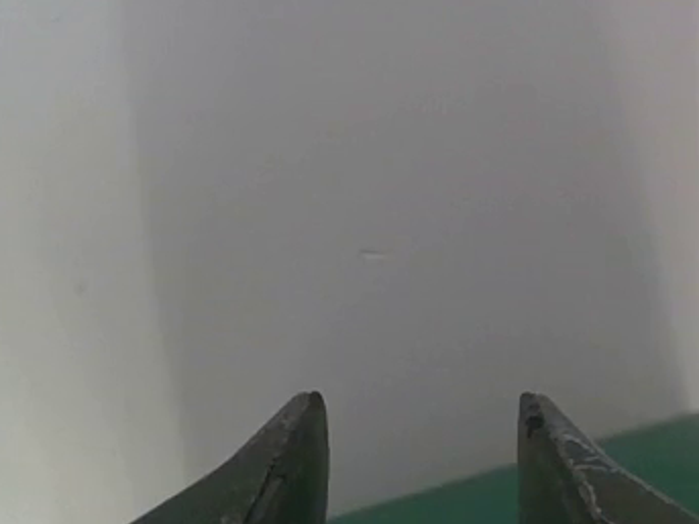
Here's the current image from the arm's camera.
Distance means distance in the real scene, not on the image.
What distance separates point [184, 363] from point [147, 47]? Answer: 0.114 meters
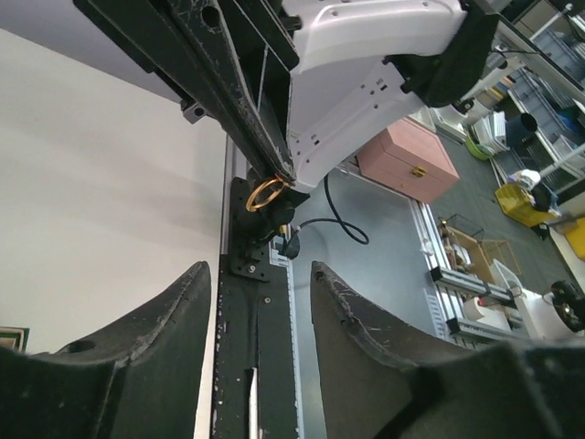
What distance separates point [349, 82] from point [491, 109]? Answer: 4.047 meters
